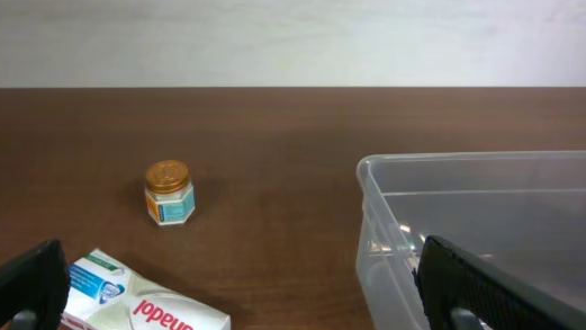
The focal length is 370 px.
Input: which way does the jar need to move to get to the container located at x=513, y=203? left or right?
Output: Right.
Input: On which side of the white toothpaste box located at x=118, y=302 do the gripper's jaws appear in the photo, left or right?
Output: Right.
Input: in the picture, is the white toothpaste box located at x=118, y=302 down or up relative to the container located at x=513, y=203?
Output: Down.
